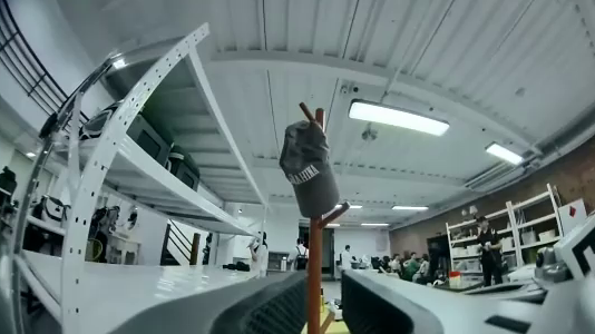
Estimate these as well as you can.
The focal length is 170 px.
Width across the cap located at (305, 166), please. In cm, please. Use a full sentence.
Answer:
A grasp on the cap located at (305, 166) requires a jaw opening of about 10.5 centimeters.
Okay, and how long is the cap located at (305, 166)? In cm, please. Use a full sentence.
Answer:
Physically, the cap located at (305, 166) is about 23.9 centimeters in length.
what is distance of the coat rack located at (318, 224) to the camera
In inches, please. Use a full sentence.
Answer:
The coat rack located at (318, 224) is at a depth of 15.7 inches.
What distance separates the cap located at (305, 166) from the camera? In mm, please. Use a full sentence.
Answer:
From the viewpoint of this photo, the cap located at (305, 166) is 373 millimeters away.
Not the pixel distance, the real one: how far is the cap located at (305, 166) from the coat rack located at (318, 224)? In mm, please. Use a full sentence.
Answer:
The direct distance between the cap located at (305, 166) and the coat rack located at (318, 224) works out to 141 millimeters.
